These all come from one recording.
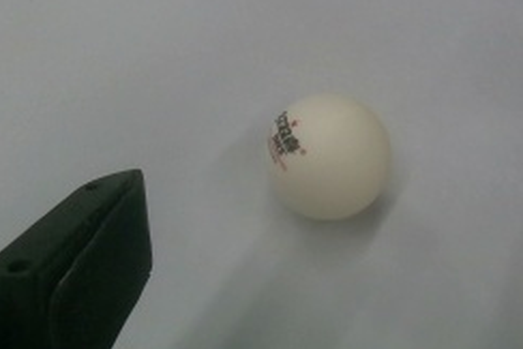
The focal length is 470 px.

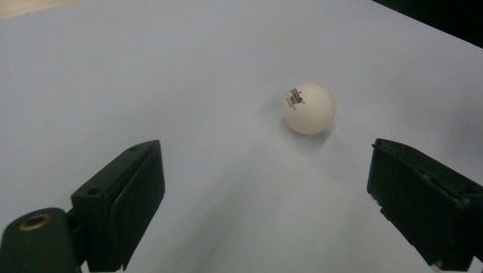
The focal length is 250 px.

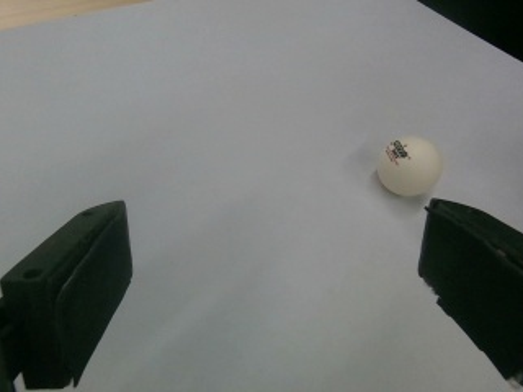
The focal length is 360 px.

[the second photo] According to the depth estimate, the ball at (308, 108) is 17.6 centimeters from the camera.
